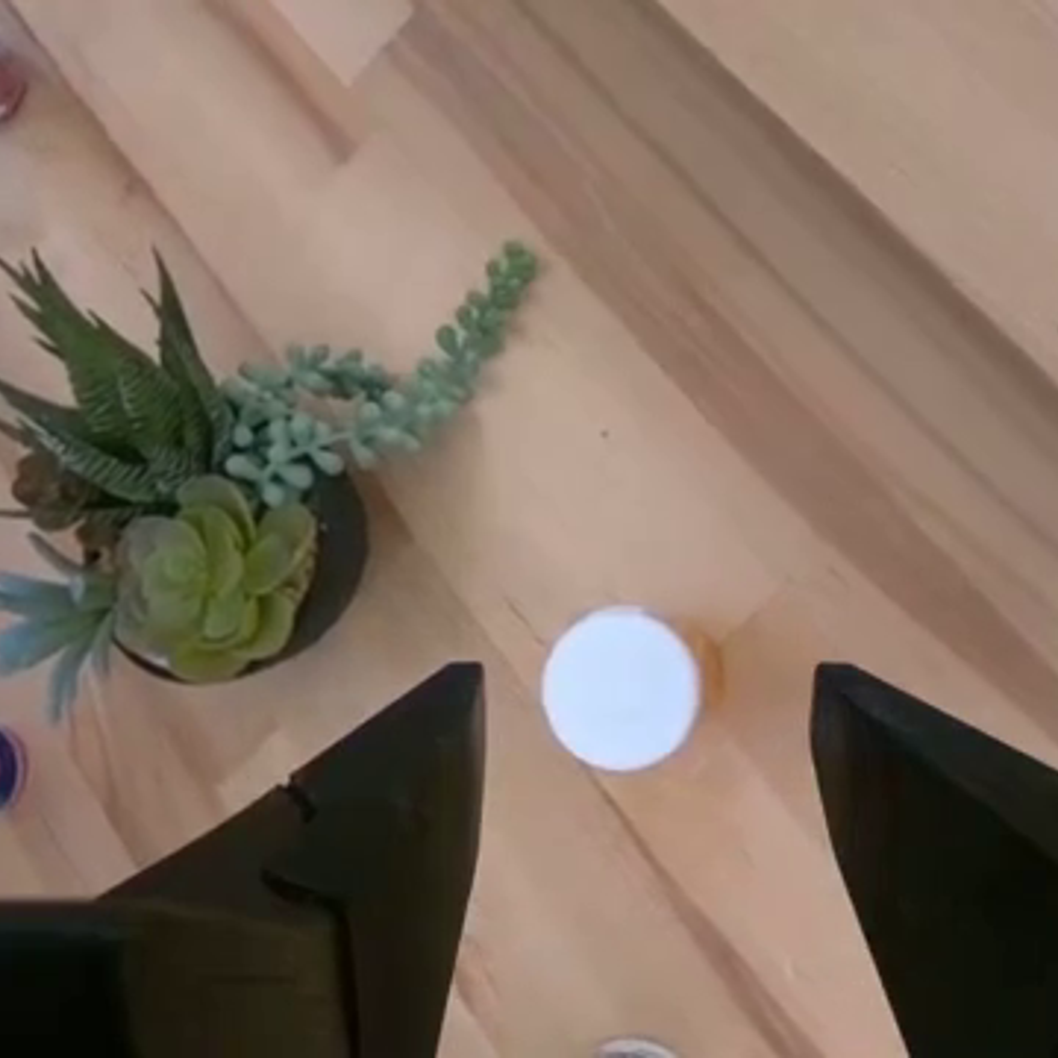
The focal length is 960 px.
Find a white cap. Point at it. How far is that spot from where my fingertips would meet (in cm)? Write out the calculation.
Where the fingertips would meet: pixel (664, 699), depth ~ 10.9 cm
White cap: pixel (624, 665), depth ~ 26.9 cm
Ahead = object depth - fingertip depth = 26.9 - 10.9 = 16.0 cm
Right of the fingertips ~ 0.4 cm
Down from the fingertips ~ 1.8 cm
Distance = sqrt(ahead**2 + right**2 + down**2) = sqrt(16.0**2 + 0.4**2 + 1.8**2) = 16.1 cm
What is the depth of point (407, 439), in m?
0.339
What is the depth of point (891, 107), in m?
0.278
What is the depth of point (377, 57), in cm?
38.8
